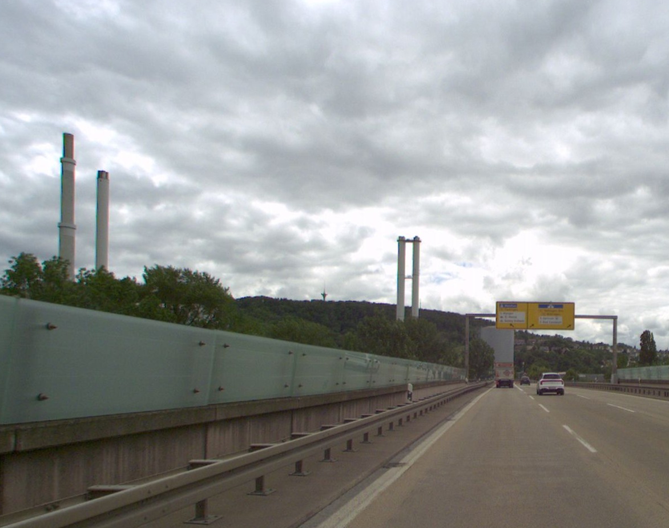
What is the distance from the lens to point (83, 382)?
5975 millimetres

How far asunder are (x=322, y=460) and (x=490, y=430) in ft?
21.6

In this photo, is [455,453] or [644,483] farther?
[455,453]

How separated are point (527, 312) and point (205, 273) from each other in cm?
3213

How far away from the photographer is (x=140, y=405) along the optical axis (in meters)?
6.75

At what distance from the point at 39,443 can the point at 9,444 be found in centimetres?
29

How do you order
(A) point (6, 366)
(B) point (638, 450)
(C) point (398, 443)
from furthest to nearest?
(C) point (398, 443) → (B) point (638, 450) → (A) point (6, 366)

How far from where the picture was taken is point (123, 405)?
643cm

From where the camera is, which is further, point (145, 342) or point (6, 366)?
point (145, 342)

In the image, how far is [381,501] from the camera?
653cm

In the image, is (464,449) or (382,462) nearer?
(382,462)

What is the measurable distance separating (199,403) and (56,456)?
90.8 inches

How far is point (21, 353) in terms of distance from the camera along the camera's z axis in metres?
5.51

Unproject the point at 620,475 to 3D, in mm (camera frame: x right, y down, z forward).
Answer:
(4193, 3030, 7176)

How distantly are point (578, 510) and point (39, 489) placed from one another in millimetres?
5127

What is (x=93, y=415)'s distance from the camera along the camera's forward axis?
6.14m

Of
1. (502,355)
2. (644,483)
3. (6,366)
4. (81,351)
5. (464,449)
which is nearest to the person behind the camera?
(6,366)

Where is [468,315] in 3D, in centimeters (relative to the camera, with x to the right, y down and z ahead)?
(1356, 475, 5527)

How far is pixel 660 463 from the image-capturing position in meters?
7.88

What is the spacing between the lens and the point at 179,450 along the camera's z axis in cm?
731

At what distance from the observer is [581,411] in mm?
20670

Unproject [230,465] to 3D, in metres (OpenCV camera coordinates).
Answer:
(-0.96, 1.92, 5.62)

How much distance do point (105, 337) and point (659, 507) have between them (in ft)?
20.0
